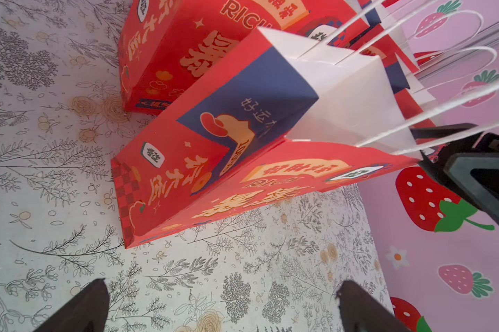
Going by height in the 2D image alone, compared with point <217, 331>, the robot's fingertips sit higher.
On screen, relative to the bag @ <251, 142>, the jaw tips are lower.
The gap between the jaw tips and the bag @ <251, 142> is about 0.084 m.
